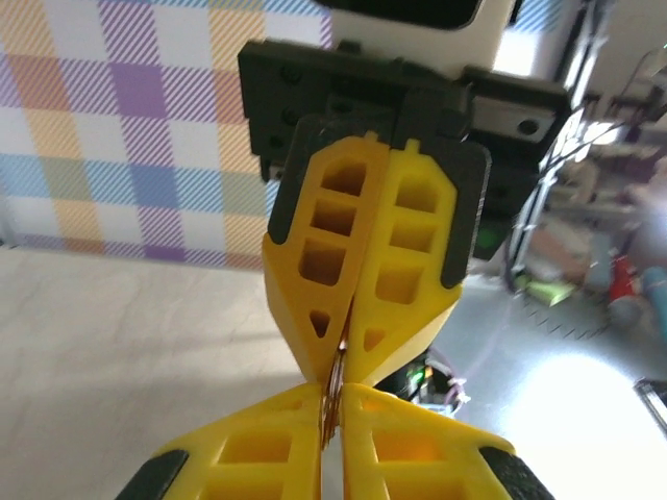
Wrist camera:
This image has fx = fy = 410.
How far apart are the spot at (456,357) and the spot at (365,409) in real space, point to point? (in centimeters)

roughly 57.8 centimeters

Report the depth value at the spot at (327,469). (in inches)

About 17.7 inches from the camera.

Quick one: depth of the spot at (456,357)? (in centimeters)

It's 61.0 centimeters away.

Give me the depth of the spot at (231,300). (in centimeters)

I'd say 69.4 centimeters.

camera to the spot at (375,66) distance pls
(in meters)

The depth is 0.118 meters.

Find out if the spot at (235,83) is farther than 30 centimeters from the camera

Yes

